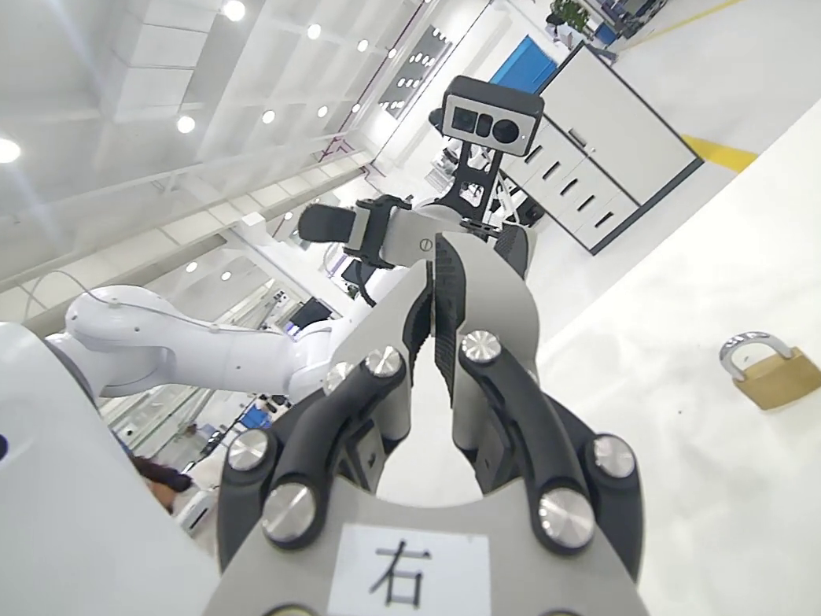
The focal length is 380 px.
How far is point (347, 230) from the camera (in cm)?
24.9
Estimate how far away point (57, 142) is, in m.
2.766
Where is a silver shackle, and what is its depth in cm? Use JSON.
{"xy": [730, 347], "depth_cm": 22.7}
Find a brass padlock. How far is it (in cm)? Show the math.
Location: (786, 376)
Edge pixels: (744, 393), (791, 347)
Apparent span = √((791 - 744)² + (393 - 347)²) = 66 px
Actual span ≈ 4.0 cm
Depth = focal length · actual span / apparent span = 380 · 4.0 / 66 = 23.0 cm
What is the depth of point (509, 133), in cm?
24.8
